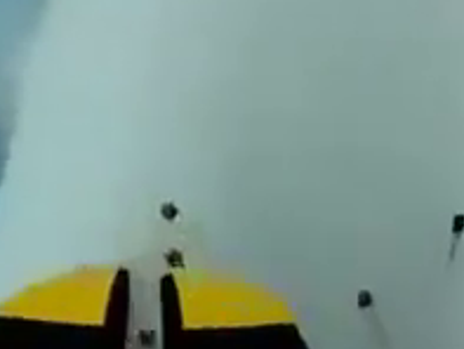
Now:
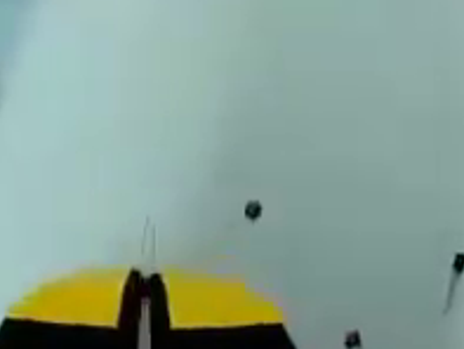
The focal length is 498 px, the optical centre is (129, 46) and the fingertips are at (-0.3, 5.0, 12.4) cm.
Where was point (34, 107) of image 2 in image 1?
[54, 115]
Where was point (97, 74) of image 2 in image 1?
[108, 80]
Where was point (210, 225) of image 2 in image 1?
[223, 210]
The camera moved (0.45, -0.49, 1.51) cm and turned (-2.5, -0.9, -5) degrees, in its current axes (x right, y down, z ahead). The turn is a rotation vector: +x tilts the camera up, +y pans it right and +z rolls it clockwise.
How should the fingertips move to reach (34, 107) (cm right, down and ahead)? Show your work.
Match in image 1: (54, 115)
Lens distortion: small
With the camera's turn undone = (54, 115) rotated by (2.5, 0.9, 5) degrees = (58, 86)
Shift in x = 58 - 34 = 24 px
Pixels from centre = 58 - 129 = -71 px
Depth = (focal length * move right - pixels from centre * move ahead) / shift = (498 * 0.45 - (-71) * 1.51) / 24 = (224.1 - (-107.21)) / 24 = 331.31 / 24 = 13.8 cm
Right of the camera = (x - centre x) * depth / focal length = (34 - 129) * 13.8 / 498 = -2.6 cm
Down from the camera = (y - centre y) * depth / focal length = (107 - 46) * 13.8 / 498 = 1.7 cm
From the fingertips = (right, down, depth) - fingertips = (-2.6, 1.7, 13.8) - (-0.3, 5.0, 12.4) = (-2.3, -3.3, 1.4) cm
Is that point where the fingertips would close? no
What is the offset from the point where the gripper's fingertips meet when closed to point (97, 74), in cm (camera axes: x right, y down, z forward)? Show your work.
Match in image 1: (108, 80)
Lens distortion: small
With the camera's turn undone = (108, 80) rotated by (2.5, 0.9, 5) degrees = (114, 57)
Shift in x = 114 - 97 = 17 px
Pixels from centre = 114 - 129 = -15 px
Depth = (focal length * move right - pixels from centre * move ahead) / shift = (498 * 0.45 - (-15) * 1.51) / 17 = (224.1 - (-22.65)) / 17 = 246.75 / 17 = 14.5 cm
Right of the camera = (x - centre x) * depth / focal length = (97 - 129) * 14.5 / 498 = -0.9 cm
Down from the camera = (y - centre y) * depth / focal length = (74 - 46) * 14.5 / 498 = 0.8 cm
From the fingertips = (right, down, depth) - fingertips = (-0.9, 0.8, 14.5) - (-0.3, 5.0, 12.4) = (-0.6, -4.2, 2.1) cm
Is that point where the fingertips would close? no
